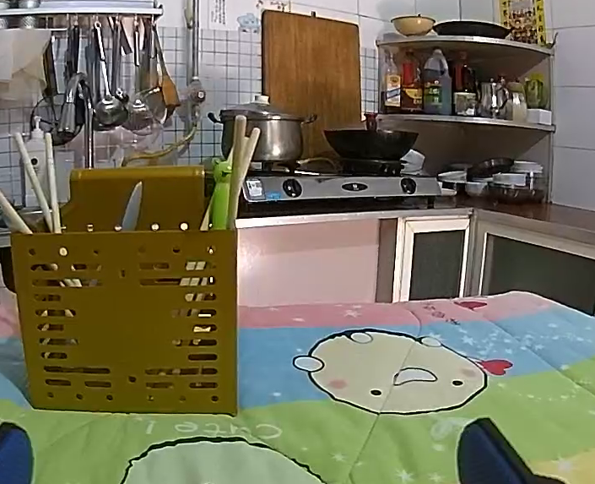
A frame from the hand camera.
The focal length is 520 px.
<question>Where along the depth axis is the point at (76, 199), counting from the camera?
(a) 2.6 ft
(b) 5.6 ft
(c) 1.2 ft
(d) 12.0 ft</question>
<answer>c</answer>
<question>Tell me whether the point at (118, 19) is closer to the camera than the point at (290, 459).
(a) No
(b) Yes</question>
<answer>a</answer>
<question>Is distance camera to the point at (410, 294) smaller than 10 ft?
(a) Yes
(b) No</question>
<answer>a</answer>
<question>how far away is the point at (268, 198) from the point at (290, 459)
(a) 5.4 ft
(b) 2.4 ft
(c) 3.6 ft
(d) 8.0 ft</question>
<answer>c</answer>
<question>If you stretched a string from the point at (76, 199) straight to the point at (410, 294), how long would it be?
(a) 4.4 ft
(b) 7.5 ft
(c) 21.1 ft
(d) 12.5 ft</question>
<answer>a</answer>
